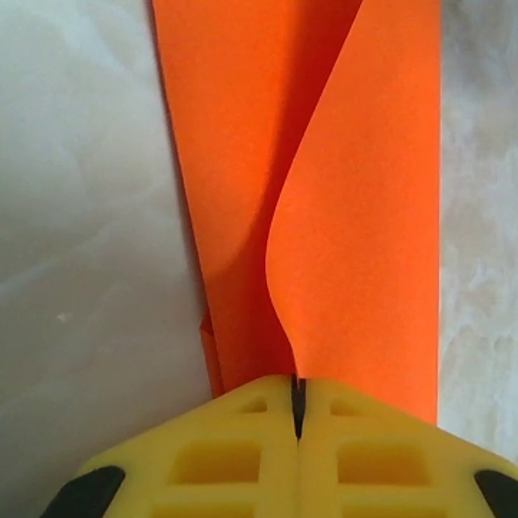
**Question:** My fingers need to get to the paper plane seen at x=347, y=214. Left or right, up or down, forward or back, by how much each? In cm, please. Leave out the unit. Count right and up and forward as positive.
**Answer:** (0.9, 2.5, 2.3)

